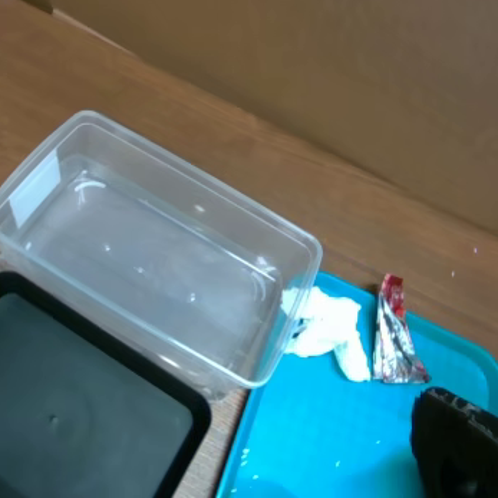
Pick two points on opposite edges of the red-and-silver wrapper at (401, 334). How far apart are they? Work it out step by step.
Actual size ≈ 12.4 cm
Endpoints: (401, 279), (401, 382)
Apparent size = 382 - 279 = 103 px
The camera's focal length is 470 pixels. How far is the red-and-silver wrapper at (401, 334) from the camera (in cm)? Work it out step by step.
Depth = focal length × actual size / apparent size = 470 × 12.4 / 103 = 56.6 cm
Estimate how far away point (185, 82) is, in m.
0.718
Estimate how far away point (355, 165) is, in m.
0.717
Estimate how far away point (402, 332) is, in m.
0.566
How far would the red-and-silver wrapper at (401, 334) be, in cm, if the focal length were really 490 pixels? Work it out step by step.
Depth = focal length × actual size / apparent size = 490 × 12.4 / 103 = 59.0 cm
